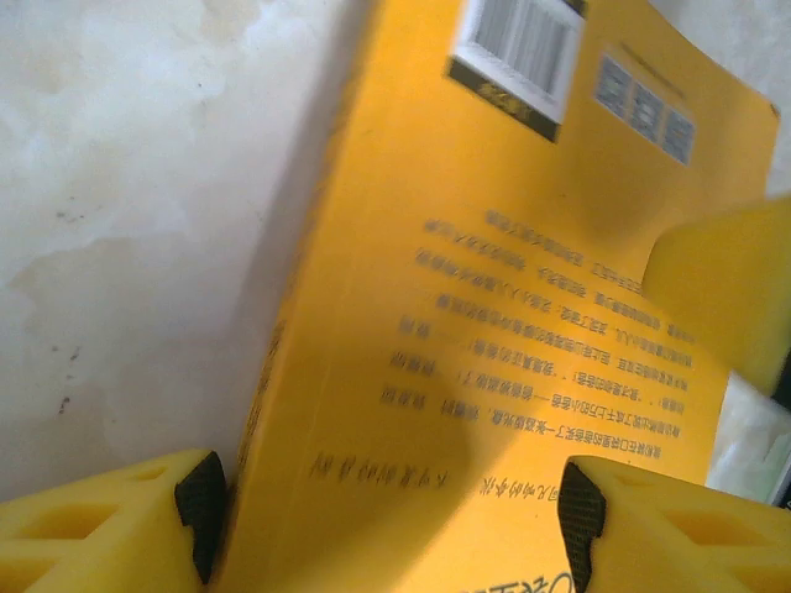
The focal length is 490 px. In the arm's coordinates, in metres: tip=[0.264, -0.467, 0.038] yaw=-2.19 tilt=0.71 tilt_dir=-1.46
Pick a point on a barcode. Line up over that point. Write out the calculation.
Barcode: at (524, 50)
Where the gripper would land: (380, 471)
Offset right in the picture ≈ 0.035 m
Offset up in the picture ≈ 0.092 m
Picture right, in the arm's axes = (cos(yaw), sin(yaw)) = (cos(-2.19), sin(-2.19)) = (-0.580, -0.814)
Picture up, in the arm's axes = (-sin(yaw), cos(yaw)) = (0.814, -0.580)
Move = offset right × picture right + offset up × picture up = 0.035 × (-0.580, -0.814) + 0.092 × (0.814, -0.580) = (0.055, -0.082) m
New position = tip + move = (0.264, -0.467) + (0.055, -0.082) = (0.319, -0.549) m
Length of the move = √(0.055² + (-0.082)²) = 0.099 m
Lined up before moving (within 0.02 m)? 0.099 ≥ 0.02, so no
